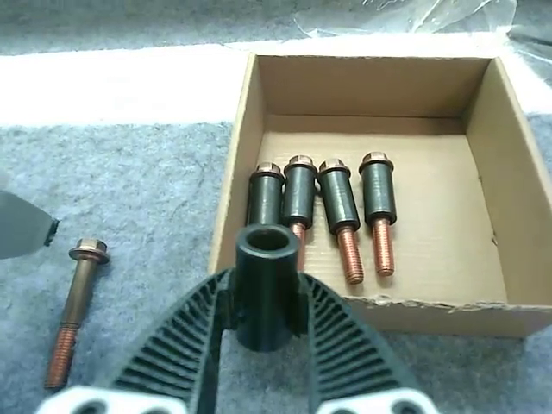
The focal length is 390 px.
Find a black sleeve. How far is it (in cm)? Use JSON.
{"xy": [266, 260], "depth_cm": 10.4}
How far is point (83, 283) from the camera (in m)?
0.205
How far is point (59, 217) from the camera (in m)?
0.237
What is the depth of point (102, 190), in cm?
24.8
